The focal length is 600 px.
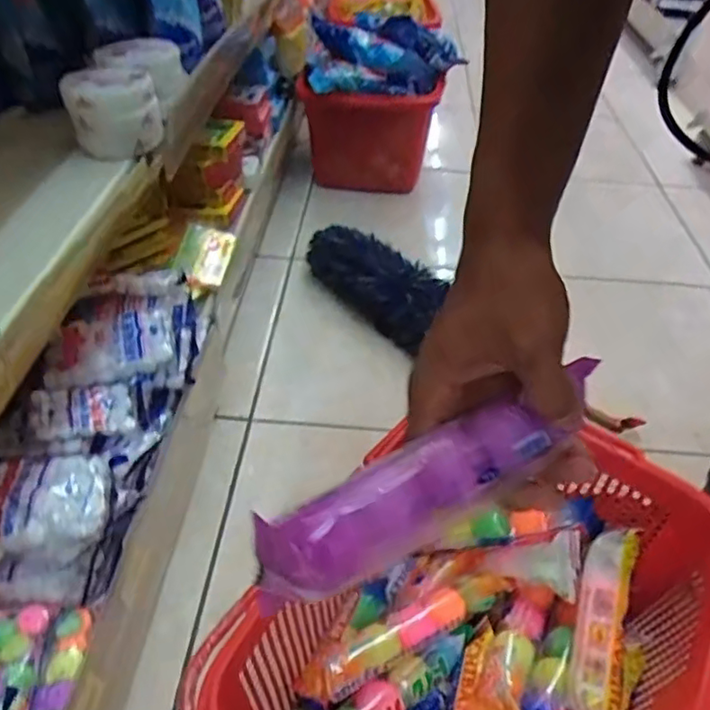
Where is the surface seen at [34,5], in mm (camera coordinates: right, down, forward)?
(-307, -335, 572)

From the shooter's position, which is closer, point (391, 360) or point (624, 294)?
point (391, 360)

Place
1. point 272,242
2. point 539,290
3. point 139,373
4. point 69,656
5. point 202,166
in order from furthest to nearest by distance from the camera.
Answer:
point 272,242 → point 202,166 → point 139,373 → point 69,656 → point 539,290

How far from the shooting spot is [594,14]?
335 mm

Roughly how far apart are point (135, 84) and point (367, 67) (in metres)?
0.696

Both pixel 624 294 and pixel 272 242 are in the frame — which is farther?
pixel 272 242

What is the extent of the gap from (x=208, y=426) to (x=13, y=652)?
15.56 inches

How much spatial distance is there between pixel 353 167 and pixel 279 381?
0.541 m

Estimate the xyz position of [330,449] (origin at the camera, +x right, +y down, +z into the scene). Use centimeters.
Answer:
(-3.3, 12.7, 80.2)

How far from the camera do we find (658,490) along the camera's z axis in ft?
1.767

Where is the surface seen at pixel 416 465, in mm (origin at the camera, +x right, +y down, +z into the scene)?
(28, 51, 277)

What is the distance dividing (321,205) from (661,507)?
91.6cm

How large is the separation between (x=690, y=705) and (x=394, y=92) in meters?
1.036

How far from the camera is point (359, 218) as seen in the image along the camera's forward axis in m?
1.289

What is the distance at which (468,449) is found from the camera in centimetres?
28.8

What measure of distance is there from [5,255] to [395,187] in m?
0.860

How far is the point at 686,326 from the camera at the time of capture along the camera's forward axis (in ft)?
3.518

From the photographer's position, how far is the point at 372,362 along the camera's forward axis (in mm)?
925

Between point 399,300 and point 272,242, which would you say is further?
point 272,242

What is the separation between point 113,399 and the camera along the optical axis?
0.587 metres

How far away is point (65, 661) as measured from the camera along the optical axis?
447mm

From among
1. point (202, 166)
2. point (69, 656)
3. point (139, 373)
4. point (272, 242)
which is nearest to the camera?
point (69, 656)

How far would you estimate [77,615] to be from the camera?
0.471 meters
